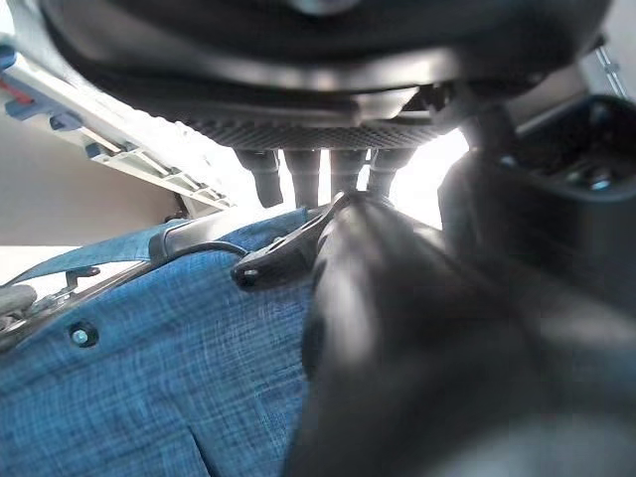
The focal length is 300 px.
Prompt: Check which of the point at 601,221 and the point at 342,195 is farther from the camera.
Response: point at 342,195

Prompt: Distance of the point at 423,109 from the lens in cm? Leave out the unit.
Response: 6.3

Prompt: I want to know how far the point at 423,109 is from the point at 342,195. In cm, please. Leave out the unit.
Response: 6.2

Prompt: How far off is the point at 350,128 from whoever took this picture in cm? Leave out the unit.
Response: 6.8

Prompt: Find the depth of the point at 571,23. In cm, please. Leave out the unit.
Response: 4.5

